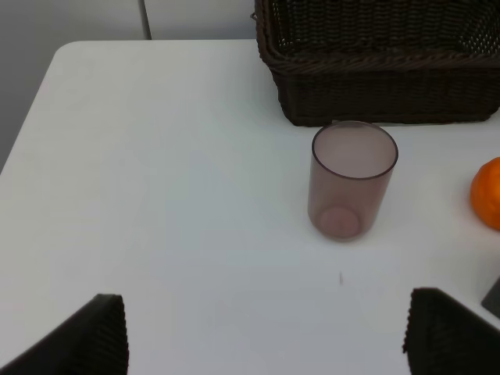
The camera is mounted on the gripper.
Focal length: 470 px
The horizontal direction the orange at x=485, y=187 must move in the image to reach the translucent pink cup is left.
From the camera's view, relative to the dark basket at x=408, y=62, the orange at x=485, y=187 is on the right.
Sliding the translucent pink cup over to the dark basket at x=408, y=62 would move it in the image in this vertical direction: up.
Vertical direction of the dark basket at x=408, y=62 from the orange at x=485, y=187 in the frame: up
